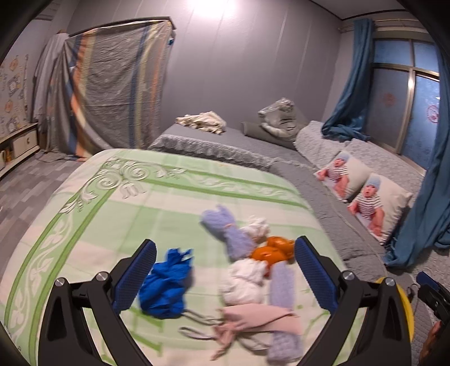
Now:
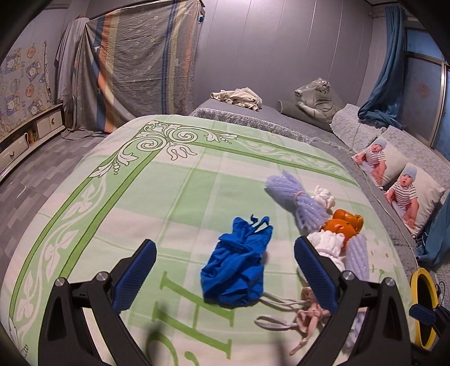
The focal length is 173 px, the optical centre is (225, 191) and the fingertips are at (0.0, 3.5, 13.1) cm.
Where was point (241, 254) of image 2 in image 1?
[163, 279]
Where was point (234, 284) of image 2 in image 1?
[158, 301]
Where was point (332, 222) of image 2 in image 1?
[260, 250]
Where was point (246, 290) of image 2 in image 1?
[167, 305]
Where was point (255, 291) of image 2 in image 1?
[177, 307]
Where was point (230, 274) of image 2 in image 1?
[153, 293]
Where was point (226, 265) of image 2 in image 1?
[151, 286]
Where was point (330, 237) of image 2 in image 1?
[250, 265]
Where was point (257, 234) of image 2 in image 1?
[180, 263]
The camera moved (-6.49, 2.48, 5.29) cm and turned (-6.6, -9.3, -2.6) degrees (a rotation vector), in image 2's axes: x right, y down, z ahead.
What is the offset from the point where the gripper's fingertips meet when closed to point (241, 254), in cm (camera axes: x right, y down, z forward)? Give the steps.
Same point in image 1: (163, 279)
Lens distortion: too large to triangulate
Estimated depth ≈ 15.7 cm
Right of the camera ≈ 1.5 cm
Down from the camera ≈ 6.0 cm
Offset = (right, down, depth) - fingertips = (1.5, 6.0, 15.7) - (0.0, 3.5, 13.1) = (1.5, 2.5, 2.6) cm
Between the fingers? no
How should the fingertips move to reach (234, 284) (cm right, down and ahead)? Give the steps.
Same point in image 1: (158, 301)
Lens distortion: too large to triangulate
Estimated depth ≈ 14.0 cm
Right of the camera ≈ 0.8 cm
Down from the camera ≈ 8.4 cm
Offset = (right, down, depth) - fingertips = (0.8, 8.4, 14.0) - (0.0, 3.5, 13.1) = (0.8, 4.9, 0.9) cm
Between the fingers? no
